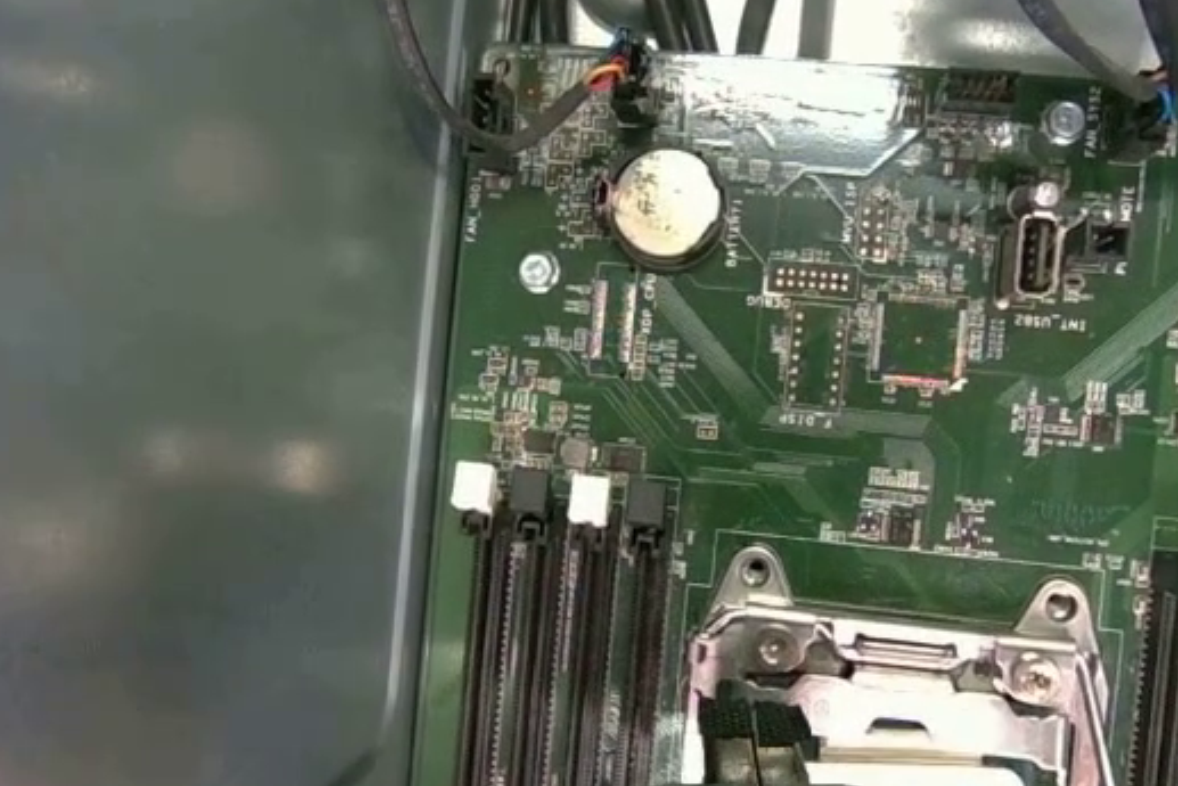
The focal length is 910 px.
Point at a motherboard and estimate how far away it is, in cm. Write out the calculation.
Pixel: (917, 404)
Endpoints: (926, 783), (984, 75)
Size in pixels = sqrt((984 - 926)^2 + (783 - 75)^2) = 710 px
Physical size: about 12.8 cm
Depth = focal length * physical size / size in pixels = 910 * 12.8 / 710 = 16.4 cm
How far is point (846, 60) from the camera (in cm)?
18.3
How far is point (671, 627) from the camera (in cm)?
17.0
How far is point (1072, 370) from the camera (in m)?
0.165
